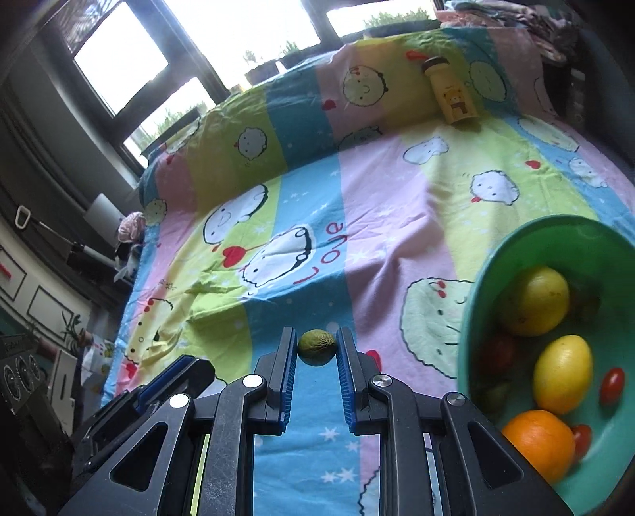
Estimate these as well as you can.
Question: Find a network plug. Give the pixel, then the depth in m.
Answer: network plug not visible

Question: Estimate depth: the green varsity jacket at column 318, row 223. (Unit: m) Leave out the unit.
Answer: not in this picture

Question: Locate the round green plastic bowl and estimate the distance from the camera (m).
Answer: column 476, row 286, 0.119 metres

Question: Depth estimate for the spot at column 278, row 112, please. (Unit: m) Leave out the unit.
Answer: 0.438

